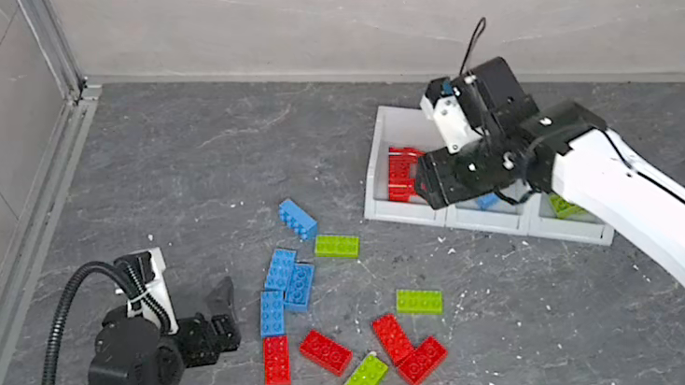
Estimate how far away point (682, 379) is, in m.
0.891
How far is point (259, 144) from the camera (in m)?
1.143
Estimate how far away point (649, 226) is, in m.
0.553
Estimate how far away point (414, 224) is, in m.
1.029
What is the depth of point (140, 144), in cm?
114.5
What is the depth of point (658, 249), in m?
0.554
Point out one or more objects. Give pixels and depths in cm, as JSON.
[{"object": "red lego brick", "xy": [422, 360], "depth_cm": 88.7}, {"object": "red lego brick upright", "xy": [277, 353], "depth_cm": 89.4}, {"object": "blue lego brick", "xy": [273, 300], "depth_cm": 93.9}, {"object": "red lego brick", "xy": [388, 330], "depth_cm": 91.1}, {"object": "blue lego brick", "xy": [301, 222], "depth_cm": 101.1}, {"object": "red lego brick small", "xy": [329, 354], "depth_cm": 89.1}]
